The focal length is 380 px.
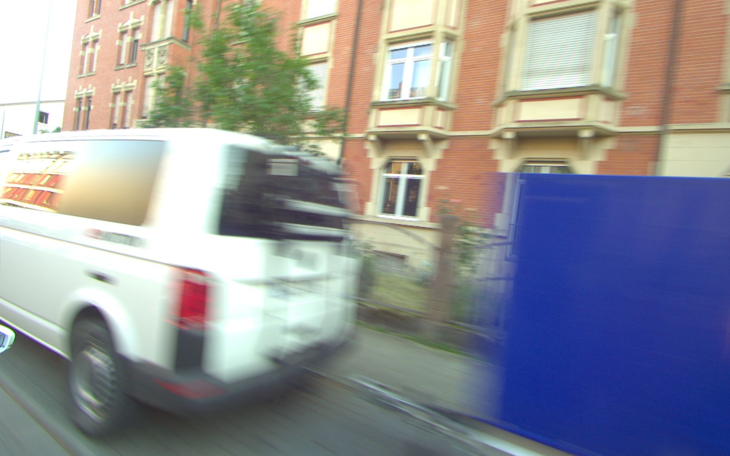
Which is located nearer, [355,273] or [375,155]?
[355,273]

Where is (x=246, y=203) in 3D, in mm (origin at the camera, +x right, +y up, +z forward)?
(-747, 211, 2344)

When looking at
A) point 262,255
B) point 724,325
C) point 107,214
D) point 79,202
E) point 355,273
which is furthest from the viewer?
point 355,273

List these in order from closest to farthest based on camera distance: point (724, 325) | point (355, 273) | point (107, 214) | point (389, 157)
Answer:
point (724, 325) → point (107, 214) → point (355, 273) → point (389, 157)

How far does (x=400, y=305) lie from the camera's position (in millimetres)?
6744

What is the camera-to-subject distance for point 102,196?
251 centimetres

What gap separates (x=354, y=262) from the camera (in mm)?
3373

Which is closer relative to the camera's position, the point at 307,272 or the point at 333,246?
the point at 307,272

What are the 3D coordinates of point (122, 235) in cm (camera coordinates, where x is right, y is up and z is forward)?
(-150, 2, 231)

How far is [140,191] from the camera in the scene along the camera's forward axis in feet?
7.72

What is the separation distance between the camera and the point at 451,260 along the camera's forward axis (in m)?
5.10

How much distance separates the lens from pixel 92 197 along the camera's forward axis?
252cm

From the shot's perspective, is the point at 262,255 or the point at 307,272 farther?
the point at 307,272

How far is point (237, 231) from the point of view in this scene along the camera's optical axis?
226 centimetres

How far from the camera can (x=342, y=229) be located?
2.92 m

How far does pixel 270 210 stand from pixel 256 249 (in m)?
0.26

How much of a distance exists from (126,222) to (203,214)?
61 centimetres

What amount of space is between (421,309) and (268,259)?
477 centimetres

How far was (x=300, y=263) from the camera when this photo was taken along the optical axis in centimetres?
260

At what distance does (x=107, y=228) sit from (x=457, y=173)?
10.1m

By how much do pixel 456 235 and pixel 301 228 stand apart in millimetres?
3112

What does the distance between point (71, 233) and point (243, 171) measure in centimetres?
136

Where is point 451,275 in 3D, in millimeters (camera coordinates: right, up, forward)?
(1152, -484, 5079)
